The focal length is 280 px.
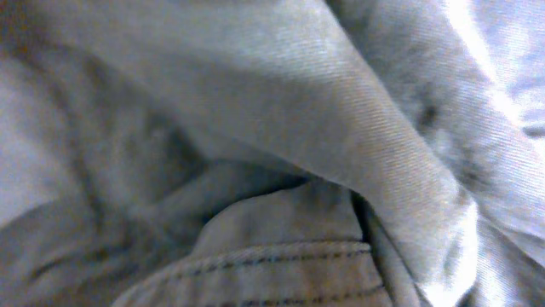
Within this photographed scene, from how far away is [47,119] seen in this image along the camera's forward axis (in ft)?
0.30
